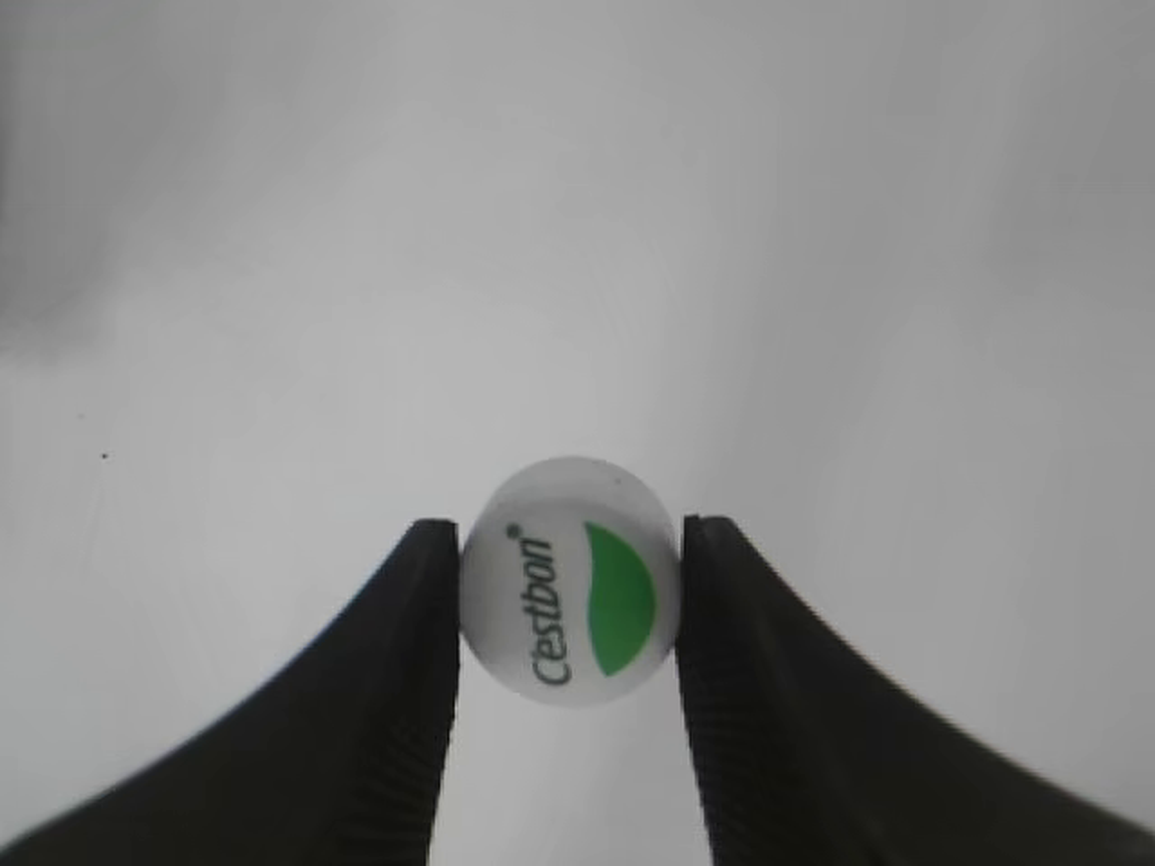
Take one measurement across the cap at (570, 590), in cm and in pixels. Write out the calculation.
Actual size ≈ 3.5 cm
Edge pixels: (570, 457), (570, 706)
Size in the image = 706 − 457 = 249 px
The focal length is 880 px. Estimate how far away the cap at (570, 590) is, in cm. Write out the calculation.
Distance = focal length × actual size / size in the image = 880 × 3.5 / 249 = 12.4 cm
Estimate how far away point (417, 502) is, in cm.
28.7
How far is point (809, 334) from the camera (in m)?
0.267
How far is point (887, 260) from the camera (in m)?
0.260
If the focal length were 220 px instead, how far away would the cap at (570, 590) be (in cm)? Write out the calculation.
Distance = focal length × actual size / size in the image = 220 × 3.5 / 249 = 3.1 cm
